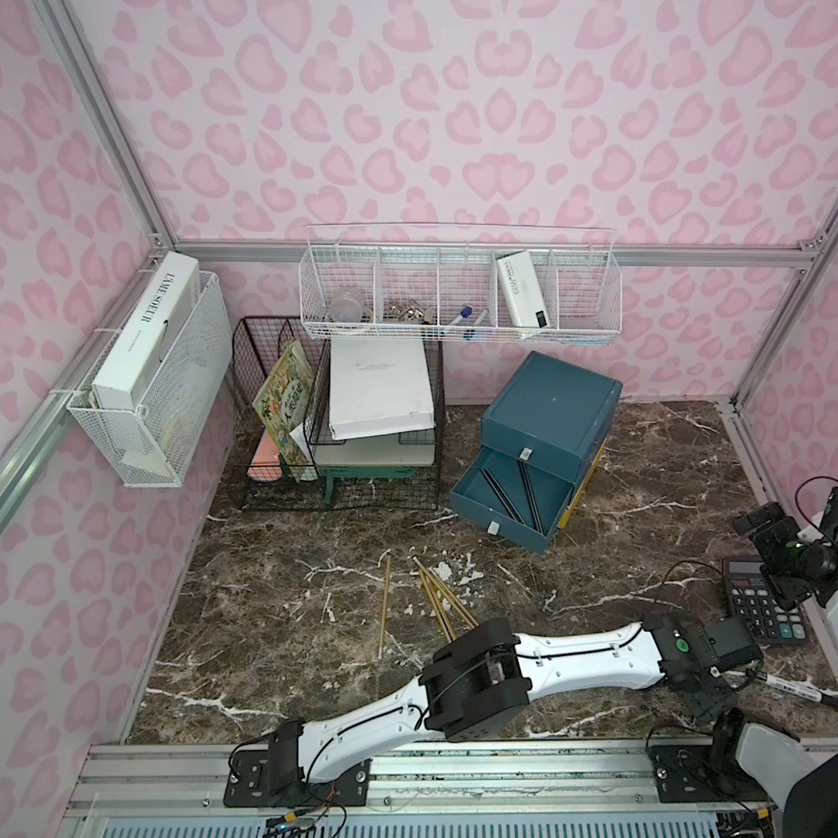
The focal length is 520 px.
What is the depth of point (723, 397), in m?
1.271
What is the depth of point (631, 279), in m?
1.038
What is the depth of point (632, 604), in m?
0.913
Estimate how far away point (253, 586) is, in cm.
94.5
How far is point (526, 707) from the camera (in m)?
0.520
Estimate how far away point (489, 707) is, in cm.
52.9
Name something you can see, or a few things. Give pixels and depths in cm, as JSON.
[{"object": "black pencils in drawer", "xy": [507, 505], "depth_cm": 95.1}, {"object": "green stool frame", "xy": [329, 473], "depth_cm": 97.7}, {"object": "white small box", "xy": [517, 270], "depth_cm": 92.6}, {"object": "black wire file rack", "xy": [320, 422], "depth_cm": 94.9}, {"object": "white paper stack", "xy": [380, 390], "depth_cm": 90.7}, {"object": "colorful picture book", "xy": [281, 403], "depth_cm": 100.0}]
